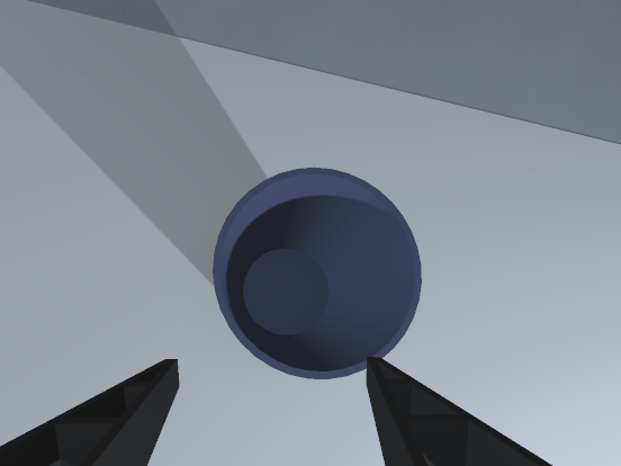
Is the cup at pixel column 316, row 272 nearer to the camera than the surface at column 584, row 5, or the other way round? Answer: cup at pixel column 316, row 272
what is distance between the cup at pixel column 316, row 272 and the surface at column 38, row 244
Answer in inches. Answer: 6.8
The surface at column 151, row 64 and the surface at column 330, row 340: which is further from the camera? Answer: surface at column 151, row 64
What's the as-the-crow-flies distance from the surface at column 64, row 186 to the surface at column 584, row 5 (inches)? Answer: 17.3
distance camera the surface at column 38, row 244
Answer in inches. Answer: 10.1
Give me the range from the camera to the surface at column 325, row 285. Answer in inches. Answer: 11.0
